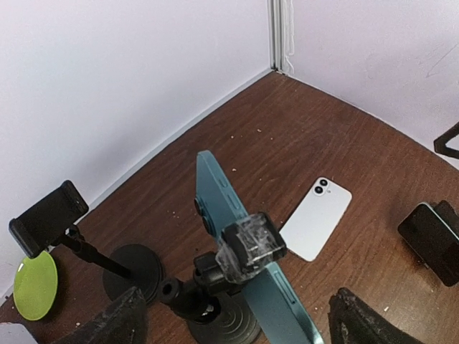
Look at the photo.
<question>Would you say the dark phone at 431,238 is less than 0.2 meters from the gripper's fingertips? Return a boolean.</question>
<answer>False</answer>
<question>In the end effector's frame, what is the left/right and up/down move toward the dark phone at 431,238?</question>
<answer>Right: 0.292 meters, down: 0.107 meters</answer>
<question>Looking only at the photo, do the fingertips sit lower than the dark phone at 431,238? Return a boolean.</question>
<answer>True</answer>
